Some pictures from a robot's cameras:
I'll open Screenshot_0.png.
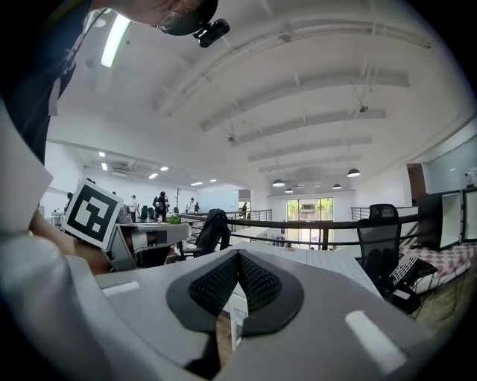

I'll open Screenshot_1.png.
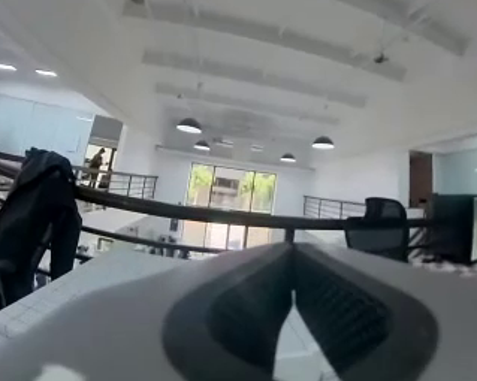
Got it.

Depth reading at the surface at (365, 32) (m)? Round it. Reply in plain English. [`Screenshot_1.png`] It's roughly 2.4 m from the lens.
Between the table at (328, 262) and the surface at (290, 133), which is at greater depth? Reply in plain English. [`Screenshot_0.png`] Probably the surface at (290, 133).
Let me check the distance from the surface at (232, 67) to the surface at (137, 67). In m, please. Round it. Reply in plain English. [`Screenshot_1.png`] Just about 2.0 m.
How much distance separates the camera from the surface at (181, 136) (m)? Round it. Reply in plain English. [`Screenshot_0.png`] Depth: 2.7 m.
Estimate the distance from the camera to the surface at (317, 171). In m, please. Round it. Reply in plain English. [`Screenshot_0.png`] 4.9 m.
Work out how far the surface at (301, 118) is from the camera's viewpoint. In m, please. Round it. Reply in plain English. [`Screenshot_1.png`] The surface at (301, 118) sits about 5.4 m away.
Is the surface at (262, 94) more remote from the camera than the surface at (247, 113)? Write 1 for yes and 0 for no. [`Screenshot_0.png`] 0
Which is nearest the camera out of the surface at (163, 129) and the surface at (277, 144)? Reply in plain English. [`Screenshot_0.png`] The nearer one is the surface at (163, 129).
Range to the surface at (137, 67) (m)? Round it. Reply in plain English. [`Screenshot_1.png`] Approximately 4.1 m.
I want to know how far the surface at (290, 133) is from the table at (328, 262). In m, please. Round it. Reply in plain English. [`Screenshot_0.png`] roughly 3.7 m
